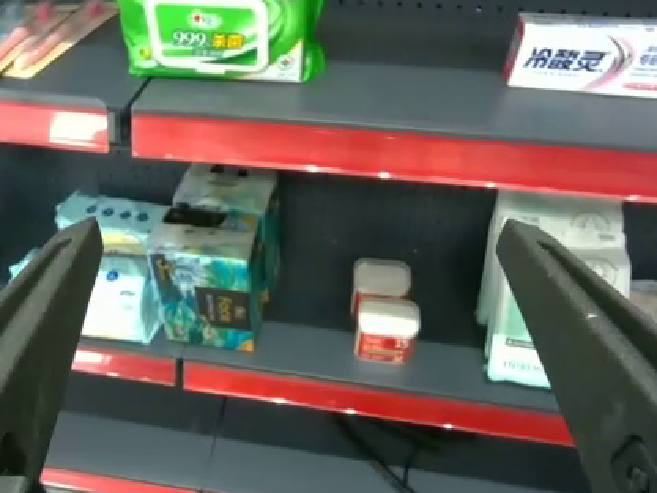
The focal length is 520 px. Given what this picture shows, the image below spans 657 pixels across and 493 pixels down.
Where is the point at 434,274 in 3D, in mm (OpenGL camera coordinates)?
(174, -50, -905)

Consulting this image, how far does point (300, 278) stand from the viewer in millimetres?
884

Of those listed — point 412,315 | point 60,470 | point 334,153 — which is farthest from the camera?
point 60,470

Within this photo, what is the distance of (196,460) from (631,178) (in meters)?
0.945

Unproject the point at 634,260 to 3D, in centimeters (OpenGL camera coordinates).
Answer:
(50.6, -2.5, -93.3)

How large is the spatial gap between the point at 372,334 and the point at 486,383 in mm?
171

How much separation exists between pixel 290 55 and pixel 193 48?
0.313 ft

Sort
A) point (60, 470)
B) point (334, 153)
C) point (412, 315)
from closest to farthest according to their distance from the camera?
point (334, 153) → point (412, 315) → point (60, 470)

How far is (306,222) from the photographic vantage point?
35.15 inches

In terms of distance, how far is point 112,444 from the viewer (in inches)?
42.09

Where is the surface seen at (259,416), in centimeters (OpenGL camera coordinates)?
(-15.7, -38.1, -113.5)

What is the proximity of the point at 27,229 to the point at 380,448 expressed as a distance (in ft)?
2.775

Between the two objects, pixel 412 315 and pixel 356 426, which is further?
pixel 356 426

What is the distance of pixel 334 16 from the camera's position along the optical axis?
681 mm

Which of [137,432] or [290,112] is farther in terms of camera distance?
[137,432]

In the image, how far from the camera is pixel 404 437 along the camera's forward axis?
3.637 feet

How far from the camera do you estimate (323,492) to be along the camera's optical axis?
101.5 cm

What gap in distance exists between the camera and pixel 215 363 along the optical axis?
0.747 meters

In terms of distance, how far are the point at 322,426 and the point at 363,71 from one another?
0.811m

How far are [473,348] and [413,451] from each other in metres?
0.401

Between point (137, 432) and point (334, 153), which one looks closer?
point (334, 153)

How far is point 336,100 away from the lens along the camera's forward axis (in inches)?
19.34

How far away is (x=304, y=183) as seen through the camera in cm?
84.9
